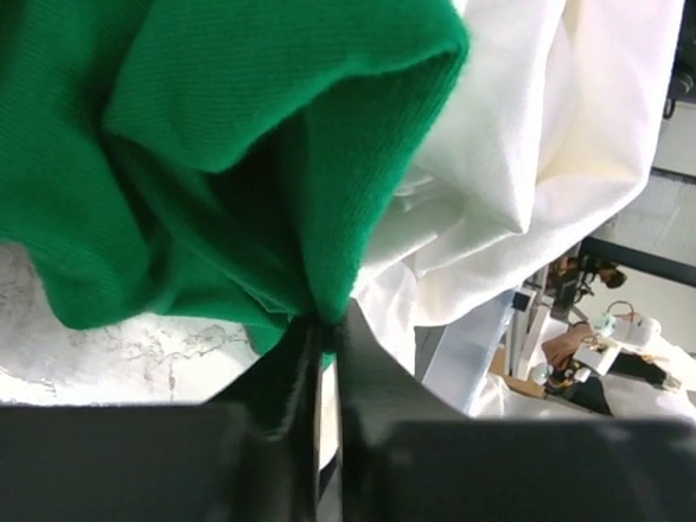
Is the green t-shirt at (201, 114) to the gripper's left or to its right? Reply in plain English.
Aligning the TCP with the green t-shirt at (201, 114) requires a shift to the left.
